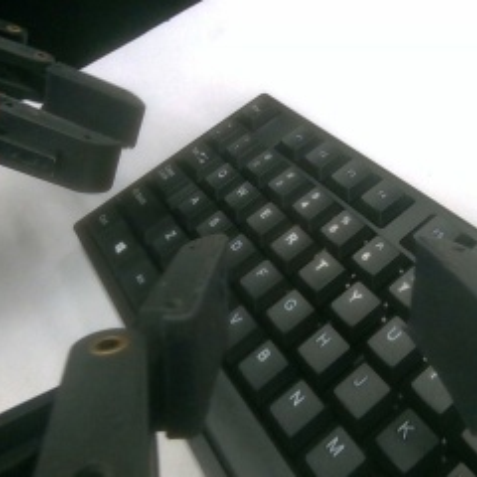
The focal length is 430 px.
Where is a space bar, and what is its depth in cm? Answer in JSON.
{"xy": [237, 436], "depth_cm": 13.7}
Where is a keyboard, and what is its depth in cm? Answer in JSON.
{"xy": [332, 406], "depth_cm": 13.7}
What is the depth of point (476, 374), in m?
0.074
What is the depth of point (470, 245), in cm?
15.5
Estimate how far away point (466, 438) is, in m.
0.120
